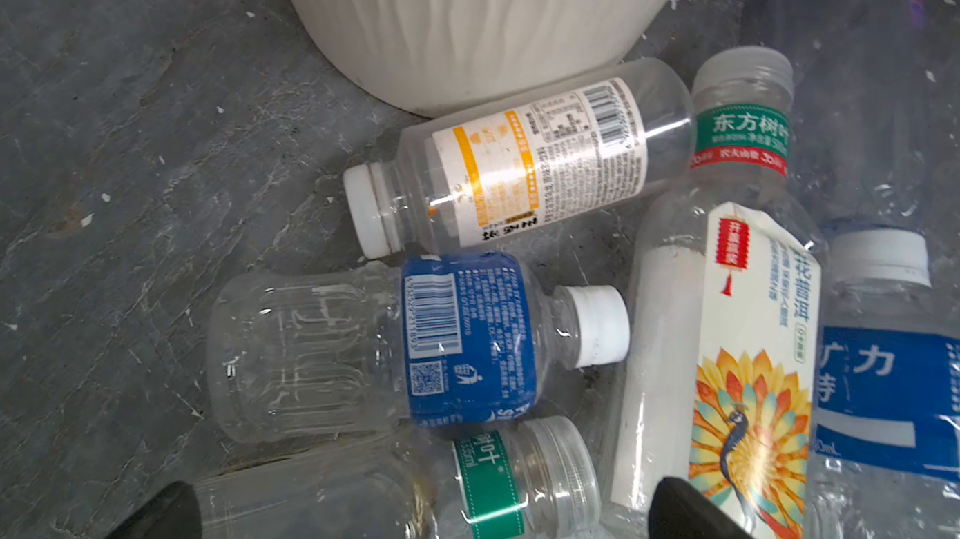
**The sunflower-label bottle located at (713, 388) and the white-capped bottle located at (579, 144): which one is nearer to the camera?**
The sunflower-label bottle, I think.

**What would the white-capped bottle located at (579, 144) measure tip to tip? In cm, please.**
14.6 cm or so.

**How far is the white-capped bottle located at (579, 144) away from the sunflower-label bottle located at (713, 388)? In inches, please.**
They're about 3.8 in apart.

